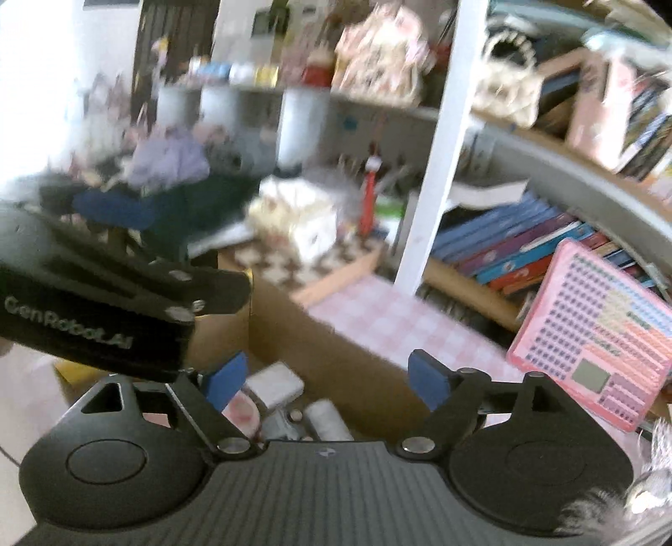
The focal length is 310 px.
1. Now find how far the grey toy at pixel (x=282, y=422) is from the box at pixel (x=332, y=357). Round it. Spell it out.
Eight centimetres
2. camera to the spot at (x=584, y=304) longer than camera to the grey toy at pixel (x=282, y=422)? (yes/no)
Yes
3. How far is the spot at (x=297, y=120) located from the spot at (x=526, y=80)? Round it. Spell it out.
Fifty-five centimetres
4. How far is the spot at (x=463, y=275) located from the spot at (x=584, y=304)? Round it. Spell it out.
Twenty-four centimetres
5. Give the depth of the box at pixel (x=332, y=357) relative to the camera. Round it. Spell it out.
Twenty-eight centimetres
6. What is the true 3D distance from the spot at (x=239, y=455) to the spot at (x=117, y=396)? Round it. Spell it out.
Five centimetres
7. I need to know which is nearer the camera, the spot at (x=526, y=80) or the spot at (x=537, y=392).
The spot at (x=537, y=392)
